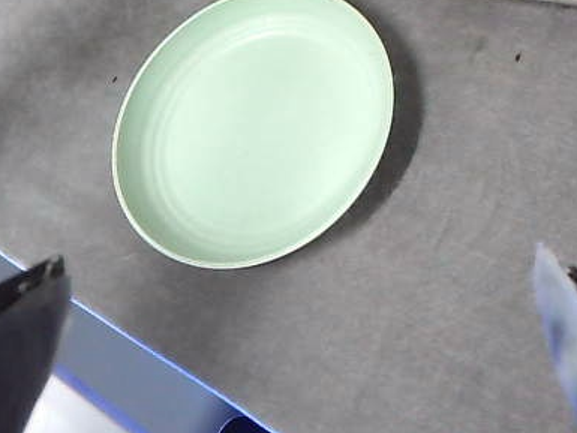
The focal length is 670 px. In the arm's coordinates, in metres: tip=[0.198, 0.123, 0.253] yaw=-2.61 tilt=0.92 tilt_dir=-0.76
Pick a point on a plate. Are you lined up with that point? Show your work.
Plate: at (252, 131)
Going straight down, the gripper lands at: (470, 422)
Gap right in the picture: about -0.122 m
Gap up in the picture: about 0.182 m
Picture right, in the arm's axes = (cos(yaw), sin(yaw)) = (cos(-2.61), sin(-2.61)) = (-0.862, -0.507)
Picture up, in the arm's axes = (-sin(yaw), cos(yaw)) = (0.507, -0.862)
Move = gap right * picture right + gap up * picture up = -0.122 * (-0.862, -0.507) + 0.182 * (0.507, -0.862) = (0.197, -0.095) m
New position = tip + move = (0.198, 0.123) + (0.197, -0.095) = (0.395, 0.028) m
Length of the move = sqrt(0.197^2 + (-0.095)^2) = 0.219 m
Lined up (within 0.02 m)? 0.219 >= 0.02, so no
